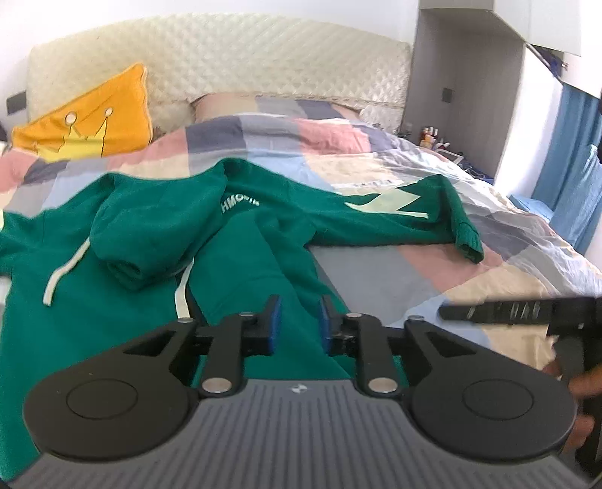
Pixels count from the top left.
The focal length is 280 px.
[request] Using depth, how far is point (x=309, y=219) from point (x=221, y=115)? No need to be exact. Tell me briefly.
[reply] The vector from point (x=309, y=219) to point (x=221, y=115) has a length of 62 centimetres.
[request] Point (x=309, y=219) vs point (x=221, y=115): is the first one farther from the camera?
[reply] no
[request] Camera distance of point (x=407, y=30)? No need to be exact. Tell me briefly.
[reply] The range from the camera to point (x=407, y=30) is 112 centimetres.
